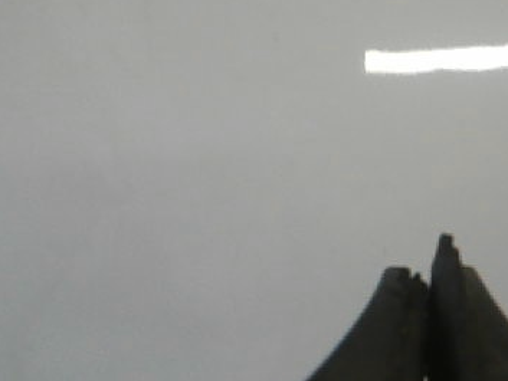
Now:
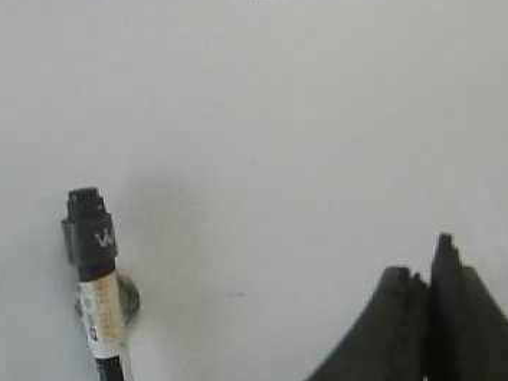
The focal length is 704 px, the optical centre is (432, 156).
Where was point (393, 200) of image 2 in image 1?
hidden
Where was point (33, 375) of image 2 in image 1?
out of view
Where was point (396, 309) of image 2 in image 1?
on the gripper
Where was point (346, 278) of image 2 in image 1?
out of view
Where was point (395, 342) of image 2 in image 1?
on the gripper
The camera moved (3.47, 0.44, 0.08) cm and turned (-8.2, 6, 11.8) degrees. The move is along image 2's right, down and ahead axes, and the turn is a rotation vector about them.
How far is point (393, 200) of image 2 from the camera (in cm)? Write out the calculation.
Match in image 1: hidden, so can't triangulate
Estimated depth ≈ 39.2 cm
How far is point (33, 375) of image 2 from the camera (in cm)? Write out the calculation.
Match in image 1: out of view, so can't triangulate
Estimated depth ≈ 35.4 cm
